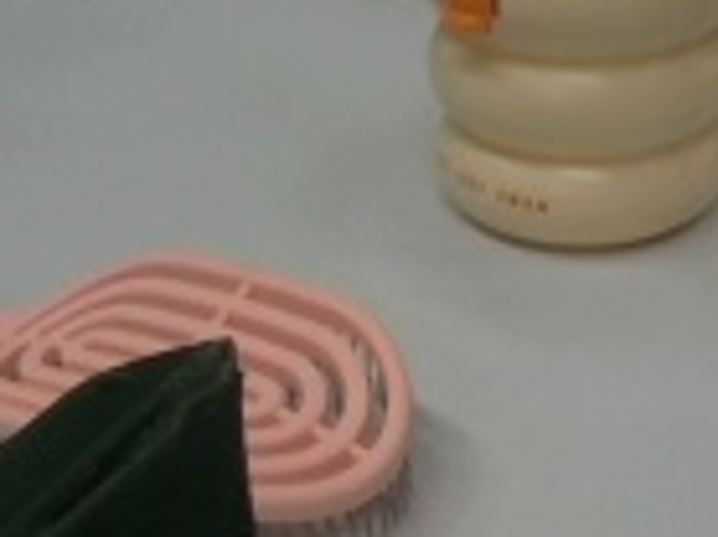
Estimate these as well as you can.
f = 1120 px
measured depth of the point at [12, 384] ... 28.3 cm
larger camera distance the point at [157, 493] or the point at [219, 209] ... the point at [219, 209]
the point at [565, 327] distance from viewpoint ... 32.7 cm
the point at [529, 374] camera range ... 31.1 cm
